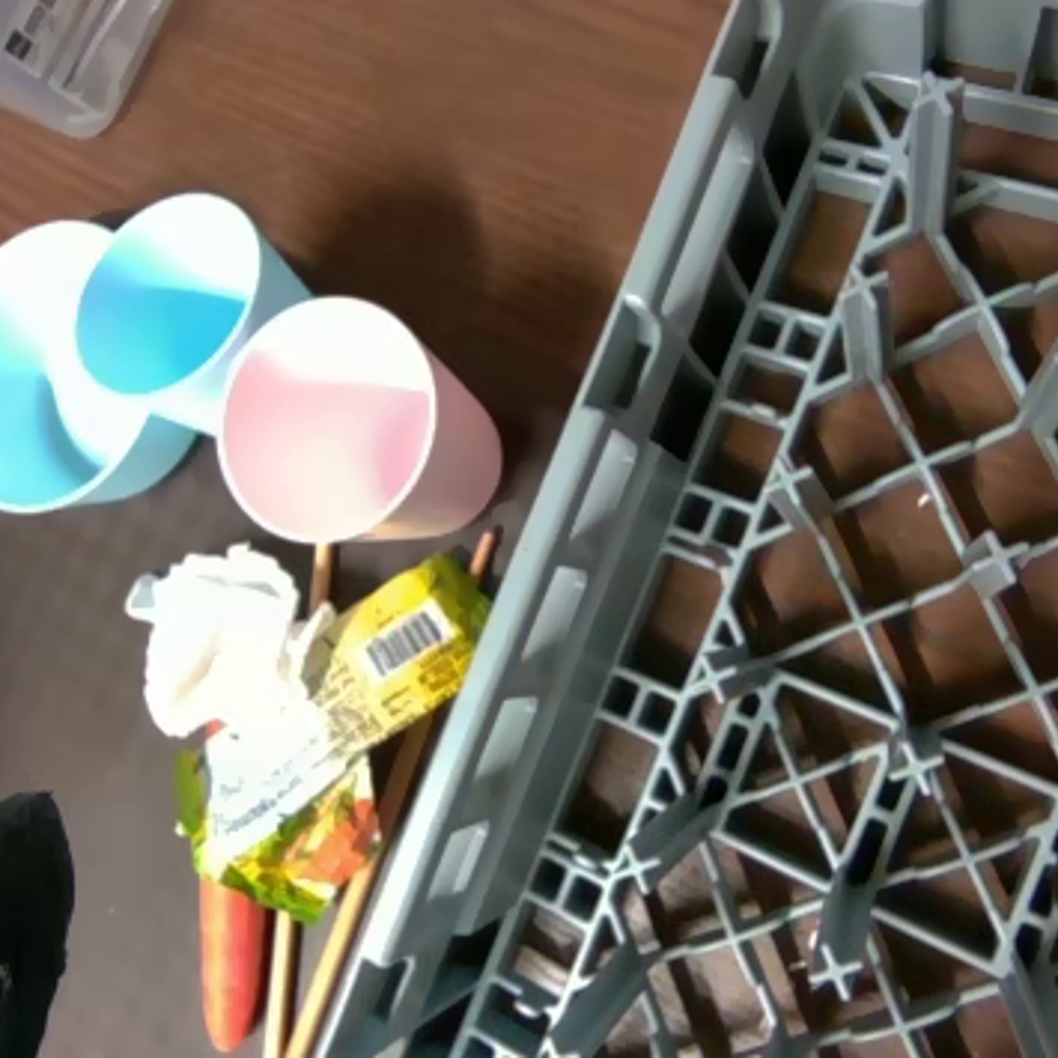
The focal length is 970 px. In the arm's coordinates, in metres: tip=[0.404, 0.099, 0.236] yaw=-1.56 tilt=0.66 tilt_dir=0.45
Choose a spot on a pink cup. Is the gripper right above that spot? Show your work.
Pink cup: at (356, 427)
Where the gripper would land: (795, 732)
Gap right in the picture ≈ -0.141 m
Gap up in the picture ≈ 0.101 m
Picture right, in the arm's axes = (cos(yaw), sin(yaw)) = (cos(-1.56), sin(-1.56)) = (0.011, -1.000)
Picture up, in the arm's axes = (-sin(yaw), cos(yaw)) = (1.000, 0.011)
Move = gap right · picture right + gap up · picture up = -0.141 · (0.011, -1.000) + 0.101 · (1.000, 0.011) = (0.099, 0.142) m
Target = tip + move = (0.404, 0.099) + (0.099, 0.142) = (0.503, 0.241) m
Distance to move = √(0.099² + 0.142²) = 0.173 m
Lined up (within 0.02 m)? 0.173 ≥ 0.02, so no
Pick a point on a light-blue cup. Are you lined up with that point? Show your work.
Light-blue cup: at (192, 281)
Where the gripper would land: (795, 732)
Gap right in the picture ≈ -0.203 m
Gap up in the picture ≈ 0.157 m
Picture right, in the arm's axes = (cos(yaw), sin(yaw)) = (cos(-1.56), sin(-1.56)) = (0.011, -1.000)
Picture up, in the arm's axes = (-sin(yaw), cos(yaw)) = (1.000, 0.011)
Move = gap right · picture right + gap up · picture up = -0.203 · (0.011, -1.000) + 0.157 · (1.000, 0.011) = (0.155, 0.205) m
Target = tip + move = (0.404, 0.099) + (0.155, 0.205) = (0.559, 0.304) m
Distance to move = √(0.155² + 0.205²) = 0.257 m
Lined up (within 0.02 m)? 0.257 ≥ 0.02, so no
